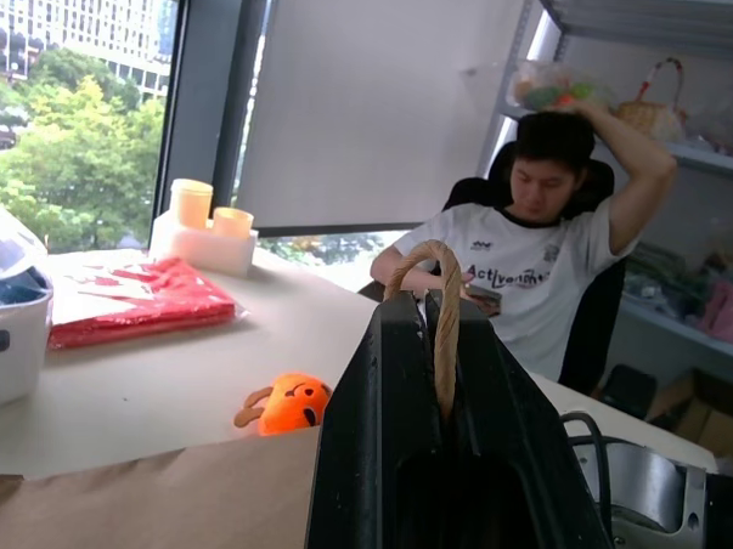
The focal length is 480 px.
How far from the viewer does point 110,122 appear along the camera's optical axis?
1.011 metres

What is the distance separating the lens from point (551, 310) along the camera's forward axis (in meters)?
1.053

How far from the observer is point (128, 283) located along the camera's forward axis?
1.814 feet

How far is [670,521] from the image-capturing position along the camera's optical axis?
25.6cm

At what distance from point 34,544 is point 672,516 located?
0.348m

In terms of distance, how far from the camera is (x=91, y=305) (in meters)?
0.487

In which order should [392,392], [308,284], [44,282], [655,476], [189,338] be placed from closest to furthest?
[392,392], [655,476], [44,282], [189,338], [308,284]

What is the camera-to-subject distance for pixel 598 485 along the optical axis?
264 mm

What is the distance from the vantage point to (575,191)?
0.989 metres

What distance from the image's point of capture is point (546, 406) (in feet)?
0.214

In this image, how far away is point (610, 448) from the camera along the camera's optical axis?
0.280 meters

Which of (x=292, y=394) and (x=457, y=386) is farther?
(x=292, y=394)

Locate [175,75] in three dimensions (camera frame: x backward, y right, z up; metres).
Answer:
(-1.018, -0.399, 0.416)

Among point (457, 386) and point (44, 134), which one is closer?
point (457, 386)

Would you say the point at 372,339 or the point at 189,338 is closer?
the point at 372,339

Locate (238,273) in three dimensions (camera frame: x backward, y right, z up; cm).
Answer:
(-73.4, -19.3, 0.0)

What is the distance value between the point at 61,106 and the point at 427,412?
3.669ft

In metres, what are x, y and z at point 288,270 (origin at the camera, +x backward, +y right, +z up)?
(-0.816, -0.131, 0.006)

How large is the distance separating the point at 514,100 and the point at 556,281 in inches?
30.33

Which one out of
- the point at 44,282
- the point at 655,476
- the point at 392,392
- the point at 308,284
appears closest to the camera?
the point at 392,392

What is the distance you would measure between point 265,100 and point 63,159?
419 mm

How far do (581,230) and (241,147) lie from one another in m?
0.737

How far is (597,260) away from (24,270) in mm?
988
